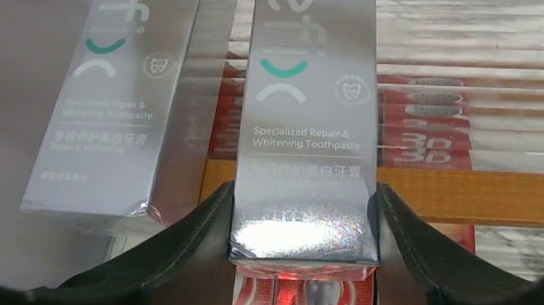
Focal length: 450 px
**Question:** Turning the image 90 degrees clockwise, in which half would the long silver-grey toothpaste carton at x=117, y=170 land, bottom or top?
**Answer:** top

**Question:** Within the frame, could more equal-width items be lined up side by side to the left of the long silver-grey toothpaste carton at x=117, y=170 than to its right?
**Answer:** no

